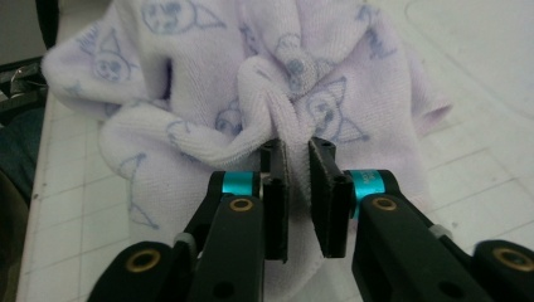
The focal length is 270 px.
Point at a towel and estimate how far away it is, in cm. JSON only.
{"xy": [207, 77], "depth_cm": 11.8}
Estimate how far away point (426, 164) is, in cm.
13.5
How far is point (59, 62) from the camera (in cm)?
14.3
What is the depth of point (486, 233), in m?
0.117
